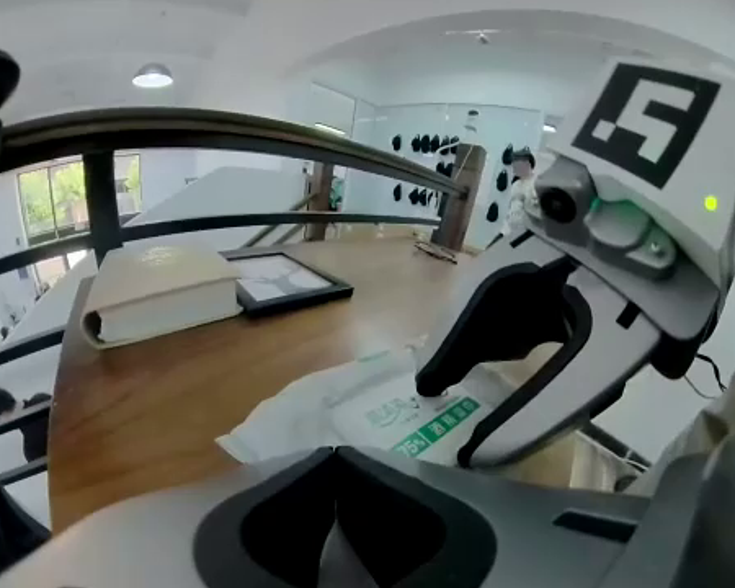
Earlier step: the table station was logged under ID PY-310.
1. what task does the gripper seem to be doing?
Grasping a packet of wipes.
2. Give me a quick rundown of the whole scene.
A gripper with a square black-and-white marker is over a white and green plastic packet on a wooden tabletop. A thick cream book and a black-framed picture sit further back, next to a dark railing. Behind them is a bright white room with dark items hung on the wall and a person in the background.
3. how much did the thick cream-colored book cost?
Can't tell from the photo.
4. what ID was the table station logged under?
The table station was logged under ID PY-310.
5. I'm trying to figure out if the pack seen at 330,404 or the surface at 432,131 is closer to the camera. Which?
the pack seen at 330,404
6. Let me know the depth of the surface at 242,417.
5.4in
